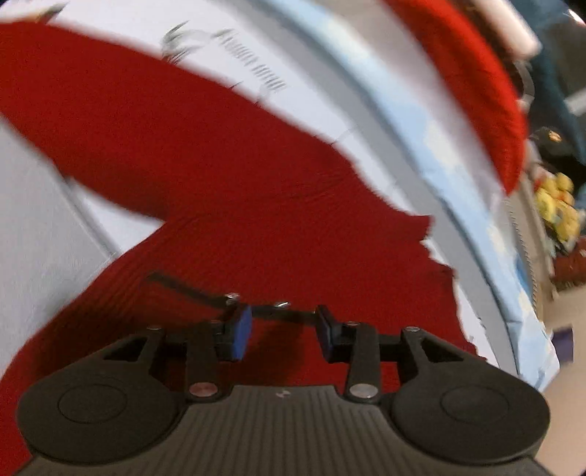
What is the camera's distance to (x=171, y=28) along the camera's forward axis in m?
0.20

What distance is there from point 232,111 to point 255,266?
13.1 cm

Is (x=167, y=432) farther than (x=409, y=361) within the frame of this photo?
No

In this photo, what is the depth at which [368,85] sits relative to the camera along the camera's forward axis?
1.201ft

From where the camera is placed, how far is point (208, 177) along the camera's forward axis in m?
0.18

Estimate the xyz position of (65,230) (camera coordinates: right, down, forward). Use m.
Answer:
(-0.129, -0.008, 0.120)

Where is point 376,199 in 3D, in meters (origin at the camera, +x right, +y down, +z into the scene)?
(0.089, -0.046, 0.260)

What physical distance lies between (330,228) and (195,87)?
165 mm

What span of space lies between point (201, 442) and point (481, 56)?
2.132 feet

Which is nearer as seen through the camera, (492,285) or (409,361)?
(409,361)

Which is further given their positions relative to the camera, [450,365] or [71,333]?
[71,333]

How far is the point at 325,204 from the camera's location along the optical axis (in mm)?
225

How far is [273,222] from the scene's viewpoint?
197mm

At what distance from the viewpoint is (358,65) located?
361mm

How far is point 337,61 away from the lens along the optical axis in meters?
0.35

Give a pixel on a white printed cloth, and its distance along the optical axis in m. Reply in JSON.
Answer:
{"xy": [315, 92], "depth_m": 0.284}

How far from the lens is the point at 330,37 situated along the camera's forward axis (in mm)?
346

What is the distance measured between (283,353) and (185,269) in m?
0.08

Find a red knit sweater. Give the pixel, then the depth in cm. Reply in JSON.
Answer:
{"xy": [220, 165], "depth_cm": 18.6}
